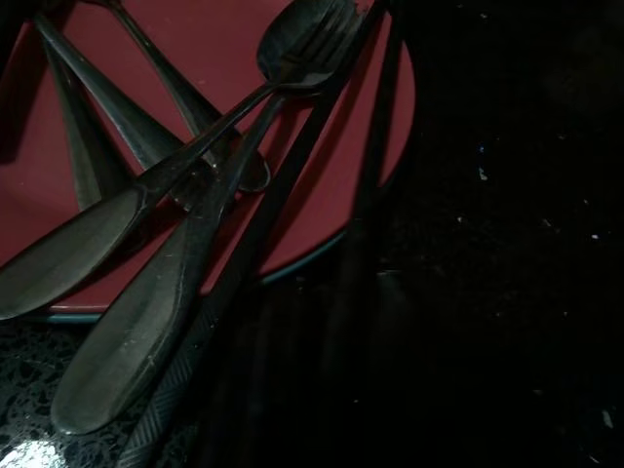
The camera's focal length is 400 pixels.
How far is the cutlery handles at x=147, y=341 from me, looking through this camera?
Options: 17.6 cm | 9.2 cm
9.2 cm
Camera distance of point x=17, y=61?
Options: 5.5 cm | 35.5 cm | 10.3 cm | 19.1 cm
19.1 cm
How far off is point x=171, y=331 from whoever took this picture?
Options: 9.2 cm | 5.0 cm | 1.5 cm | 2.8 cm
9.2 cm
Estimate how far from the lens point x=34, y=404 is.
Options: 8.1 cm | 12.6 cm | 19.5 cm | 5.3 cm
12.6 cm
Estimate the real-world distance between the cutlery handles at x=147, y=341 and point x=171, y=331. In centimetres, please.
0.6 cm
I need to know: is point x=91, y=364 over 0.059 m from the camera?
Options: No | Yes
Yes
